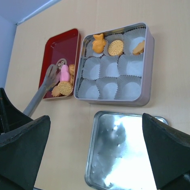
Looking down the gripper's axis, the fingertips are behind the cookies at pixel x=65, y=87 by 25 cm.
